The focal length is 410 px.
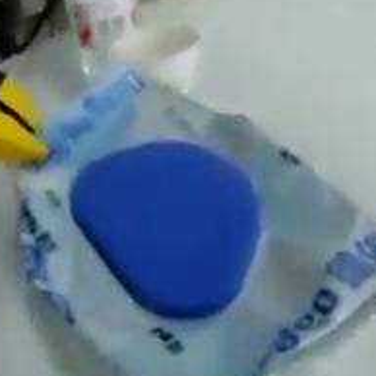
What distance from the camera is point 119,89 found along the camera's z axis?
0.793ft

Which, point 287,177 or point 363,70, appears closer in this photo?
point 287,177

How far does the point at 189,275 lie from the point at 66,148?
0.121 metres

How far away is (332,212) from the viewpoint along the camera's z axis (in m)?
0.151

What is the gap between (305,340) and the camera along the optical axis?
0.385ft

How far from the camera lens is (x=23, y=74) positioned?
491 millimetres

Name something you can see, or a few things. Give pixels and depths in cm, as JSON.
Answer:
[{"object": "package", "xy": [181, 248], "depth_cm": 16.3}]

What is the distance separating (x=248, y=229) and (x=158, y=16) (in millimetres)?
500

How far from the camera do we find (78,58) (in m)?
0.498

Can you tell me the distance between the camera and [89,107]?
0.237 m

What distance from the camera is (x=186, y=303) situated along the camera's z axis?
5.77 inches

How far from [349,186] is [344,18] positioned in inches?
13.98

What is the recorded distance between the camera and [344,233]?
0.141 meters

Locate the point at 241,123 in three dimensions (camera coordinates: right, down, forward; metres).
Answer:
(0.027, -0.033, 0.207)

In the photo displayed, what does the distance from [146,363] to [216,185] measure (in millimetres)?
83

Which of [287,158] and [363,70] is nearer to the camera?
[287,158]

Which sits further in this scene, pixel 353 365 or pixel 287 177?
pixel 353 365

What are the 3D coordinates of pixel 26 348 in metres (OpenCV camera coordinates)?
(-0.105, 0.098, 0.232)
